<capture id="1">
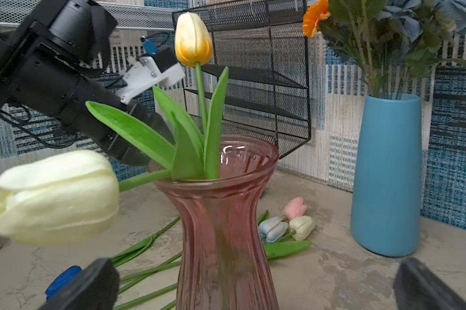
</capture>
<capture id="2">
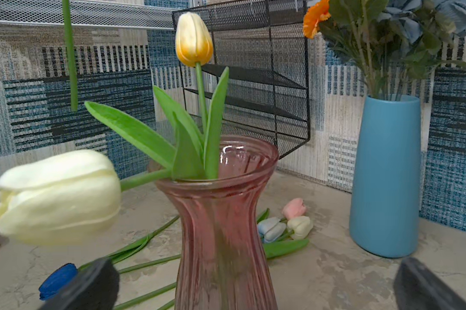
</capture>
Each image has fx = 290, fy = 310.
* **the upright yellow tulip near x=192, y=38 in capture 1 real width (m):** 0.032
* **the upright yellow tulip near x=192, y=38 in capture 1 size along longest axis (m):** 0.047
